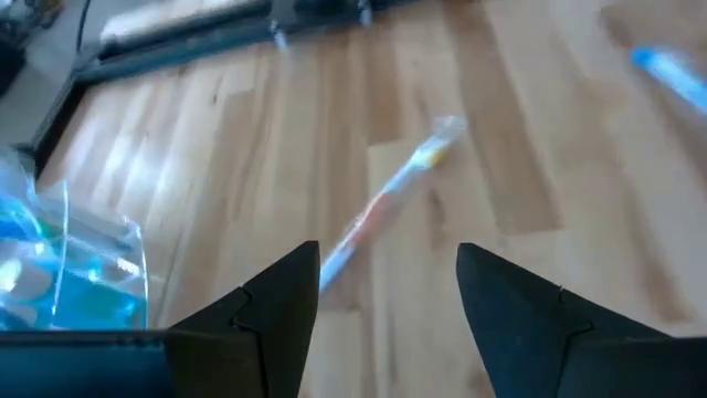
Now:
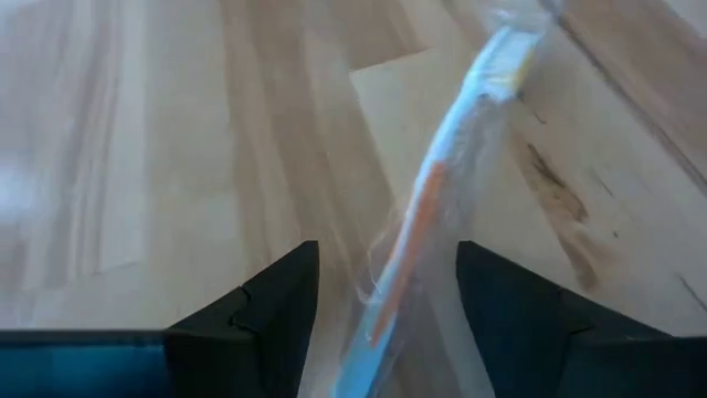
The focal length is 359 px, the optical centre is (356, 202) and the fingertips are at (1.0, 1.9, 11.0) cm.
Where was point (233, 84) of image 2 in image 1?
[317, 147]
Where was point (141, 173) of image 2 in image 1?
[273, 182]
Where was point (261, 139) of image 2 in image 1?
[323, 174]
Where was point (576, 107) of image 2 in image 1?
[459, 176]
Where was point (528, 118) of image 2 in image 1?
[438, 177]
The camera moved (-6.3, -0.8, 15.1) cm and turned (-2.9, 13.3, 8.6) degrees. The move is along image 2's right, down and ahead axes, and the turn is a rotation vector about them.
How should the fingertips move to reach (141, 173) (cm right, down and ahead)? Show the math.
In image 1: (273, 182)
Lens distortion: small, but the parallax is too slight for a reliable depth
Depth: about 12.7 cm
Right of the camera = (x - centre x) * depth / focal length = (141 - 356) * 12.7 / 359 = -7.6 cm
Down from the camera = (y - centre y) * depth / focal length = (173 - 202) * 12.7 / 359 = -1.0 cm
Offset = (right, down, depth) - fingertips = (-7.6, -1.0, 12.7) - (1.0, 1.9, 11.0) = (-8.6, -2.9, 1.7) cm
If I closed now, would that point be between the fingertips? no
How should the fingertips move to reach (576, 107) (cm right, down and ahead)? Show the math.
In image 1: (459, 176)
Lens distortion: small
Without the rotation = (459, 176) rotated by (2.9, -13.3, -8.6) degrees = (367, 150)
Disparity in x = 367 - 576 = -209 px
Pixels from centre = 367 - 356 = 11 px
Depth = (focal length * move right - pixels from centre * move ahead) / disparity = (359 * (-6.3) - 11 * 15.1) / (-209) = (-2261.7 - 166.1) / (-209) = -2427.8 / (-209) = 11.6 cm
Right of the camera = (x - centre x) * depth / focal length = (576 - 356) * 11.6 / 359 = 7.1 cm
Down from the camera = (y - centre y) * depth / focal length = (107 - 202) * 11.6 / 359 = -3.1 cm
Offset = (right, down, depth) - fingertips = (7.1, -3.1, 11.6) - (1.0, 1.9, 11.0) = (6.1, -5.0, 0.6) cm
If I closed now, would that point be between the fingertips? no
